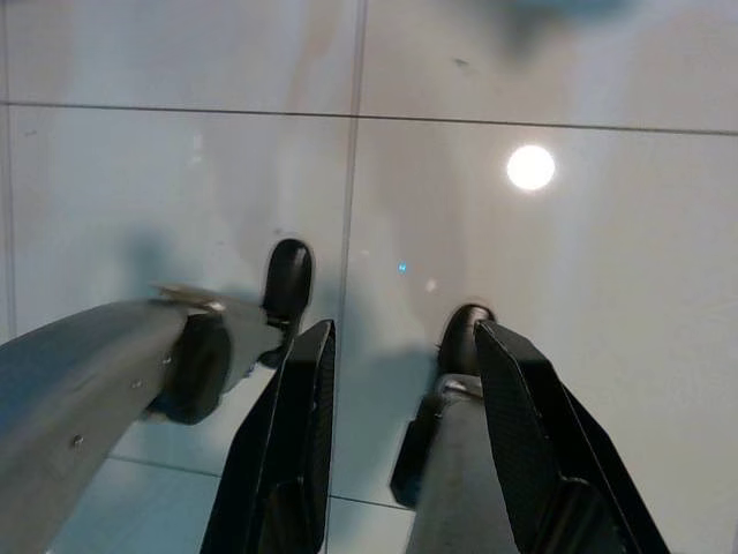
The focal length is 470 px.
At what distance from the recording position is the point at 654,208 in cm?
58.7

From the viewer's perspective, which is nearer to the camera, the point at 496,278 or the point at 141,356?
the point at 141,356

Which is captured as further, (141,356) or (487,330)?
(141,356)

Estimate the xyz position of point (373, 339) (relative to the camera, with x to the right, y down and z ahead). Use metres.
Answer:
(0.004, 0.099, 0.655)

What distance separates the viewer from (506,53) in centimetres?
59.5

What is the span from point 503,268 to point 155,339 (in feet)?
1.51

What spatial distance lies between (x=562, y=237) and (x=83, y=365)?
55.4 centimetres

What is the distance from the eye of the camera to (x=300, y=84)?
62.7cm

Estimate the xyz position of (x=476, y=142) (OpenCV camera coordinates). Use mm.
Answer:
(141, -169, 614)

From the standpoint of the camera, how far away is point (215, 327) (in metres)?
0.33

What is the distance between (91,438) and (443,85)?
55.9 cm

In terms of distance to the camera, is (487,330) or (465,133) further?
(465,133)

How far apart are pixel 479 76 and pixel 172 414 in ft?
1.76

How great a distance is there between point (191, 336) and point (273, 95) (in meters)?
0.43

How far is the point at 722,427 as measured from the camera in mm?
592

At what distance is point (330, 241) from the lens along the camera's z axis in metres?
0.65

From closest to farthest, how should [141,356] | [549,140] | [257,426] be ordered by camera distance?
1. [257,426]
2. [141,356]
3. [549,140]

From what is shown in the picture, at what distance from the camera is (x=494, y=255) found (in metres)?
0.62

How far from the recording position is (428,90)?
61.3 centimetres

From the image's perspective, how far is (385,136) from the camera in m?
0.63

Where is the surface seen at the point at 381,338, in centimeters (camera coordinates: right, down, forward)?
(1.5, 9.7, 65.3)

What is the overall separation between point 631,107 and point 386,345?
44.5 centimetres

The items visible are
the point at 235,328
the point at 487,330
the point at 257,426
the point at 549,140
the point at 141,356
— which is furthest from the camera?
the point at 549,140
